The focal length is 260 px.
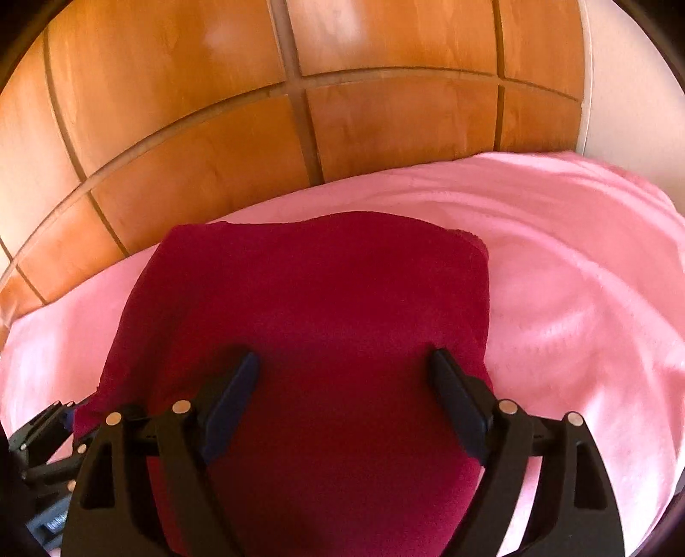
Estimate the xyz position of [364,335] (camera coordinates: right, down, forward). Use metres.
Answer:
(0.010, 0.020, 0.111)

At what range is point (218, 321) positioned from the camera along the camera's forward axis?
12.0 cm

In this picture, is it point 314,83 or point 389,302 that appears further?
point 314,83

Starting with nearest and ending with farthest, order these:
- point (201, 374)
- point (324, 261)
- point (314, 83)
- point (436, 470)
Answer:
point (436, 470), point (201, 374), point (324, 261), point (314, 83)

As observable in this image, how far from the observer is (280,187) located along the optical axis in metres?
0.380

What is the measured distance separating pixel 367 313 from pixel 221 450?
82mm

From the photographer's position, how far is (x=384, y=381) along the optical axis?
101 millimetres

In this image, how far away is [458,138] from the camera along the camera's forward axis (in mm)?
383

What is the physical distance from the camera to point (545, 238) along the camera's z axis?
0.186 m

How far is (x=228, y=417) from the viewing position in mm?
74

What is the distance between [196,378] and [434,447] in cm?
10.4

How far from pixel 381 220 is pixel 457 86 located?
378mm

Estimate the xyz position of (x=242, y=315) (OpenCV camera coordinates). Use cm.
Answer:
(-4.8, 1.3, 12.1)

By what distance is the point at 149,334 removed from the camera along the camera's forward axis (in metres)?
0.115

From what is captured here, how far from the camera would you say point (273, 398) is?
0.098 meters

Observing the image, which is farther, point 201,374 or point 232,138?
point 232,138

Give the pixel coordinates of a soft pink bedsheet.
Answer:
(578, 300)
